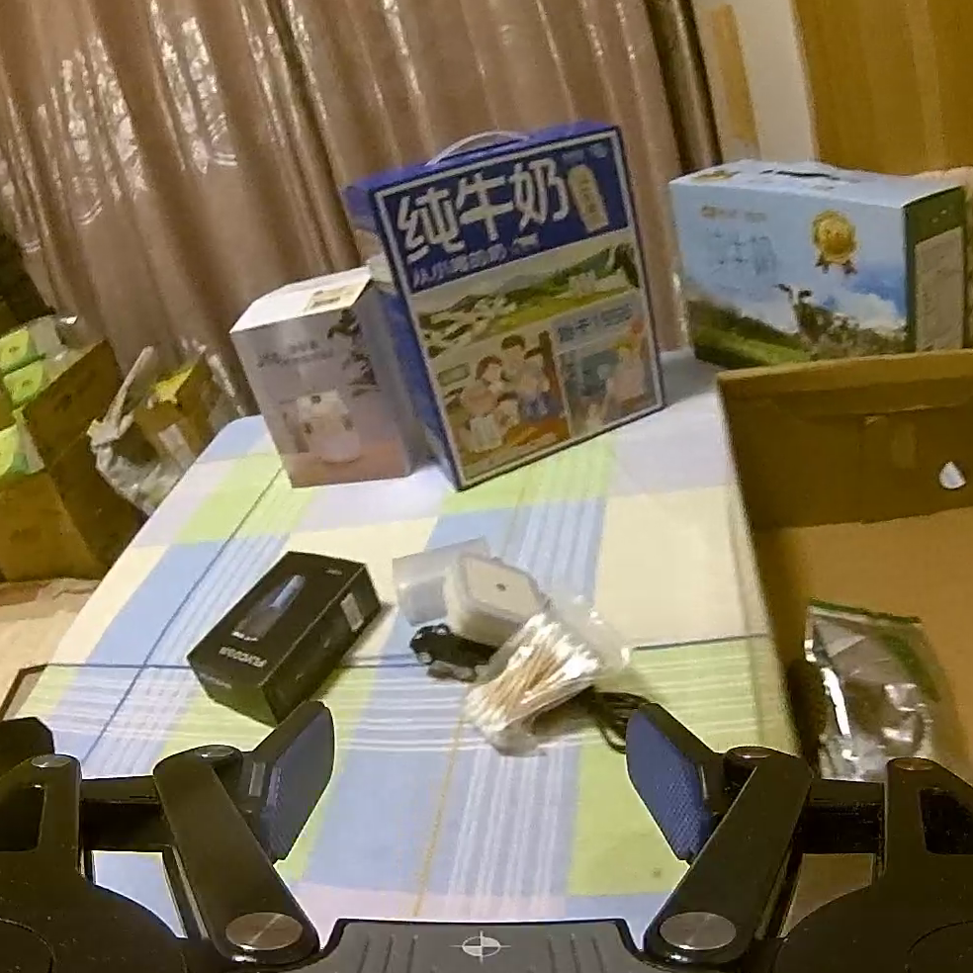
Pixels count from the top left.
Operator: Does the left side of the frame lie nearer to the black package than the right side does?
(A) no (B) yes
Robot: B
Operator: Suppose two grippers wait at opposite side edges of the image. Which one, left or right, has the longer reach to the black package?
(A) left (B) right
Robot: B
